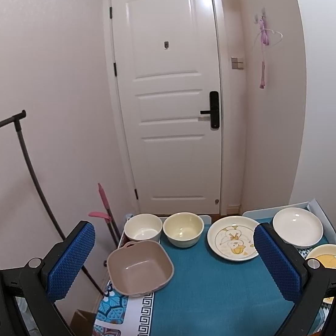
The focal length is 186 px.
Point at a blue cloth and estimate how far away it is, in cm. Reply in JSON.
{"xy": [205, 288], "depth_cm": 41.3}
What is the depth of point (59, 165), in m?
0.78
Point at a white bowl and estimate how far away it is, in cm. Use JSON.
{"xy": [142, 231], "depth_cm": 59.0}
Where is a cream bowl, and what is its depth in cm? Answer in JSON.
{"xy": [183, 228], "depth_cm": 59.2}
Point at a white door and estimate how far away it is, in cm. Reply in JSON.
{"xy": [169, 104], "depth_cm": 132.0}
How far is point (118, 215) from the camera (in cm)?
143.2
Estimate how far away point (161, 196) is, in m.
1.73
